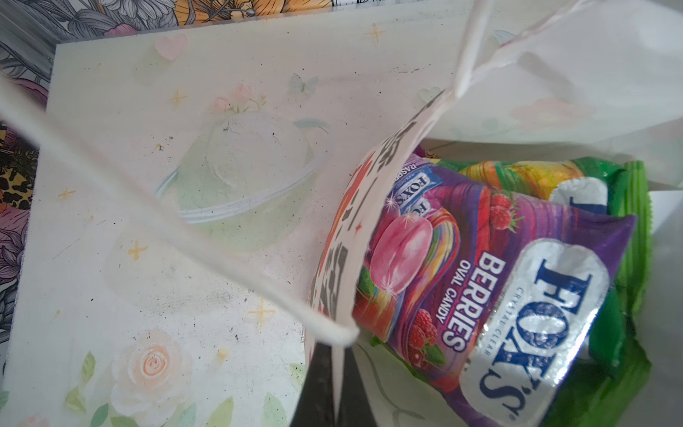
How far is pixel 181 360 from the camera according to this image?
32.3cm

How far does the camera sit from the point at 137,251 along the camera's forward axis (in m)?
0.35

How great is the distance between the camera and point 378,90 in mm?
401

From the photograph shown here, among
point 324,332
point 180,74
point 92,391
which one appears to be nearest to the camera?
point 324,332

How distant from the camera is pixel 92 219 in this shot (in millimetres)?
356

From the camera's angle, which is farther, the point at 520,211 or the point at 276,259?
the point at 276,259

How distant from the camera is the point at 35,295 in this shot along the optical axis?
335 millimetres

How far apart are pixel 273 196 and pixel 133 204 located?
19.6cm

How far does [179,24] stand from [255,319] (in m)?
0.48

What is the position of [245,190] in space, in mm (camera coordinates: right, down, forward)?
(-135, -30, 366)

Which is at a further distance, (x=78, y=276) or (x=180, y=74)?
(x=180, y=74)

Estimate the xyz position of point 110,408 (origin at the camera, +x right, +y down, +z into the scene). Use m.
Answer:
(-0.271, 0.213, 0.312)

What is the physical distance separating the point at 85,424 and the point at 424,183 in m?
0.45

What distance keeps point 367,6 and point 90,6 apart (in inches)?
17.57

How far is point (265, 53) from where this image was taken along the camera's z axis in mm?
413

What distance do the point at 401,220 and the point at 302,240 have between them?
20.4cm

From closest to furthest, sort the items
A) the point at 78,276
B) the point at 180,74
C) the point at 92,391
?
the point at 92,391
the point at 78,276
the point at 180,74

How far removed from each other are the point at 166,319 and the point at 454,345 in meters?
0.34

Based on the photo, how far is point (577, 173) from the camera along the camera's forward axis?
16.6 centimetres

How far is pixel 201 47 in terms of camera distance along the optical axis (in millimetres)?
414

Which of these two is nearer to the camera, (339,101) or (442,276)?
(442,276)

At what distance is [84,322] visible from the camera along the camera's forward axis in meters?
0.33

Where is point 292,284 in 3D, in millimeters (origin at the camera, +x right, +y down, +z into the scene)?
(-63, 85, 342)
